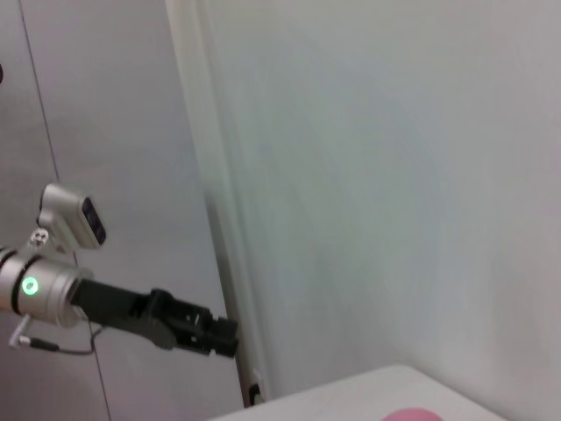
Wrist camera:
<question>Say which is nearer to the lens: pixel (260,281) or the grey wall at (368,174). Answer in a sentence.</question>
<answer>The closer one is the grey wall at (368,174).</answer>
<question>So how far away from us is pixel (123,124) in this picture (m)? Answer in a sentence.</question>
<answer>It's about 1.41 m away.</answer>
<question>If you stretched a string from the grey wall at (368,174) straight to pixel (263,406), how long would it be (m)? Answer in a sentence.</question>
<answer>That's roughly 0.36 m.</answer>
<question>Pixel (155,212) vs pixel (418,110), which is nearer the lens? Tell me briefly.</question>
<answer>Looks like pixel (418,110).</answer>
<question>Estimate the distance from the camera to pixel (254,347). Measure in m. Answer in a sentence.</question>
<answer>It's 1.59 m away.</answer>
<question>What's the camera depth reading for pixel (263,406) (m)? Answer in a sentence.</question>
<answer>I'd estimate 0.73 m.</answer>
<question>Distance from pixel (128,39) to pixel (418,110) (m)? Tell me briefly.</question>
<answer>1.00 m or so.</answer>
<question>Less than 0.7 m from the camera: is that where pixel (128,39) is?</question>
<answer>No.</answer>
